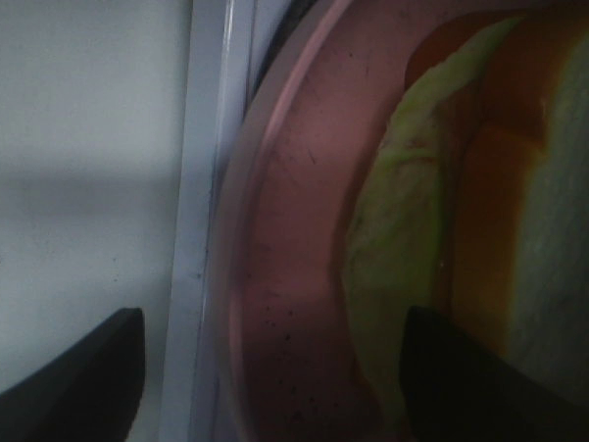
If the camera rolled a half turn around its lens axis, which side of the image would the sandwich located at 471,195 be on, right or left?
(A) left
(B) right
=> A
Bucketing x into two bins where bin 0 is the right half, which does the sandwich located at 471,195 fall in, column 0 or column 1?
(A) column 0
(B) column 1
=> A
